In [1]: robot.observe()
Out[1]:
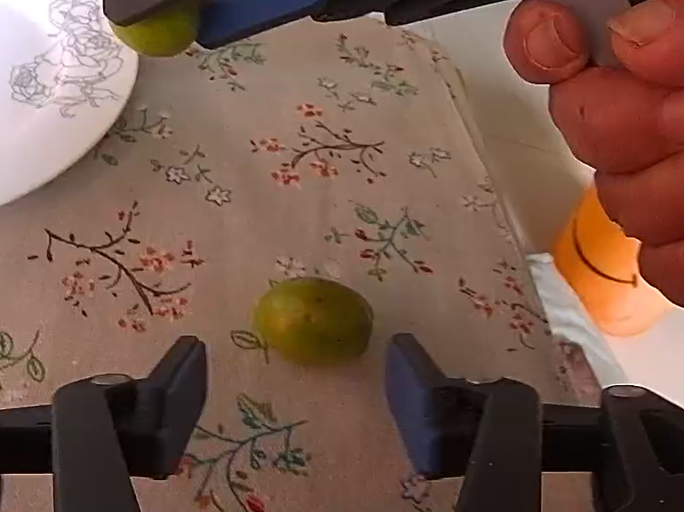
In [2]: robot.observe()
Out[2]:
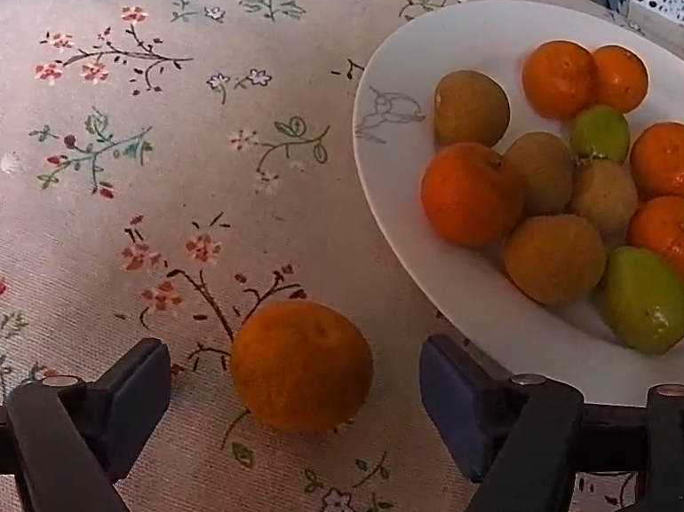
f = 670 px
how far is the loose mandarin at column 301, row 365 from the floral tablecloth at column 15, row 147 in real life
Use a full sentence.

The distance of the floral tablecloth at column 15, row 147 from the loose mandarin at column 301, row 365 is about 129 millimeters.

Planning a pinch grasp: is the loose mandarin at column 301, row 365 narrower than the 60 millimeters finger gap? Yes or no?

Yes

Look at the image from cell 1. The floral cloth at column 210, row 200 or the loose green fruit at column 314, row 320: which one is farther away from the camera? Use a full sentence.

Of the floral cloth at column 210, row 200 and the loose green fruit at column 314, row 320, the one sitting further away is the floral cloth.

